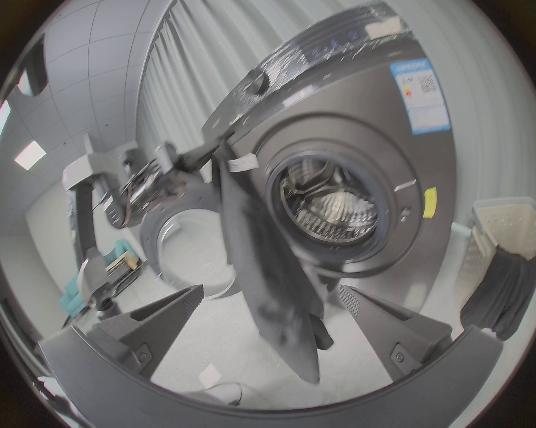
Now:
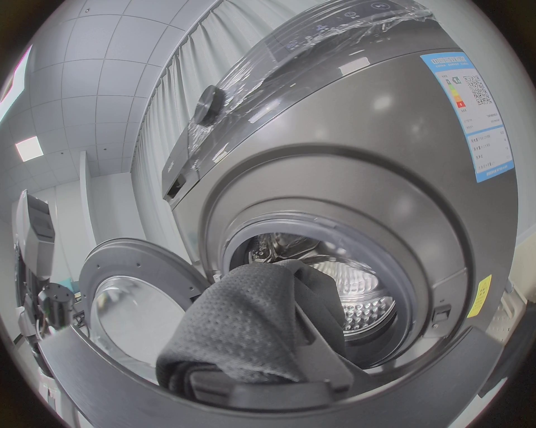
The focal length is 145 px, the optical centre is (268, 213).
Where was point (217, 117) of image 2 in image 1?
[265, 91]
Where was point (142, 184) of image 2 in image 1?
[151, 149]
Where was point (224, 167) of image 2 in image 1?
[272, 122]
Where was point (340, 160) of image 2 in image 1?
[340, 120]
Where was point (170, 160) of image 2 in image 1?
[213, 118]
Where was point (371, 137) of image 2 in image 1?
[355, 110]
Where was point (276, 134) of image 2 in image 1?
[306, 105]
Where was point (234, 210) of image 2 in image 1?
[276, 149]
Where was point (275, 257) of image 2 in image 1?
[295, 192]
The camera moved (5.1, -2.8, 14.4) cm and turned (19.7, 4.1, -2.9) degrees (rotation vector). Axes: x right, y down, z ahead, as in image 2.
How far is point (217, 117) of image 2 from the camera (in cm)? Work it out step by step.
In image 1: (265, 91)
Lens distortion: too large to triangulate
Depth ≈ 15.9 cm
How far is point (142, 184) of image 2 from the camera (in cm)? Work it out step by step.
In image 1: (151, 149)
Lens distortion: too large to triangulate
Depth ≈ 239.0 cm
